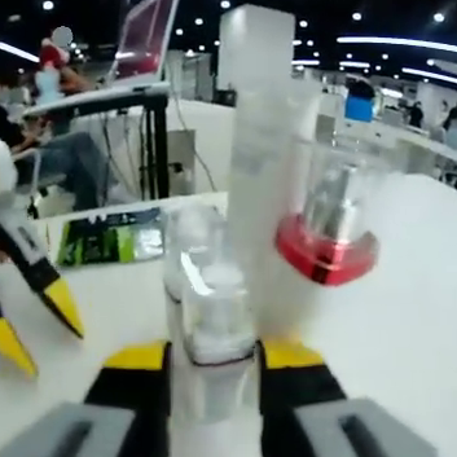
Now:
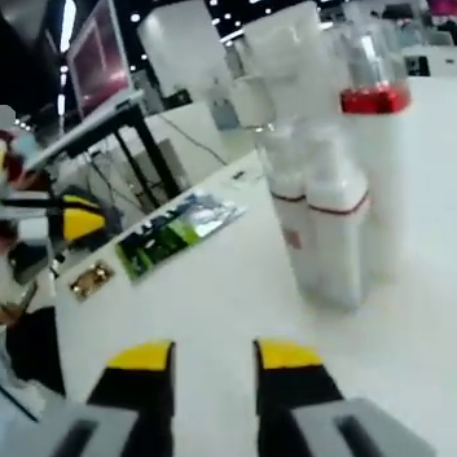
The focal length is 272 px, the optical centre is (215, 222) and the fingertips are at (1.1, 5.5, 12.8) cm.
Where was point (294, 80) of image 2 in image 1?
[257, 171]
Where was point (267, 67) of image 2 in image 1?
[242, 135]
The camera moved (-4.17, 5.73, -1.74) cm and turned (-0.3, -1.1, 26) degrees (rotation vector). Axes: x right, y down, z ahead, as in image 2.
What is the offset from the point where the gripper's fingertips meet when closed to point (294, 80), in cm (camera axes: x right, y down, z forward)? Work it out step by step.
Same point in image 1: (257, 171)
Lens distortion: too large to triangulate
Estimated depth ≈ 15.1 cm
Right of the camera ≈ 5.0 cm
Down from the camera ≈ -9.0 cm
From the fingertips = (right, down, depth) - fingertips = (5.0, -9.0, 15.1) - (1.1, 5.5, 12.8) = (3.9, -14.5, 2.3) cm
If I closed now, would that point be between the fingertips? no
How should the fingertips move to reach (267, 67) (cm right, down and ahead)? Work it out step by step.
Same point in image 1: (242, 135)
Lens distortion: too large to triangulate
Estimated depth ≈ 16.0 cm
Right of the camera ≈ 3.5 cm
Down from the camera ≈ -10.4 cm
From the fingertips = (right, down, depth) - fingertips = (3.5, -10.4, 16.0) - (1.1, 5.5, 12.8) = (2.4, -15.9, 3.2) cm
If I closed now, would that point be between the fingertips? no
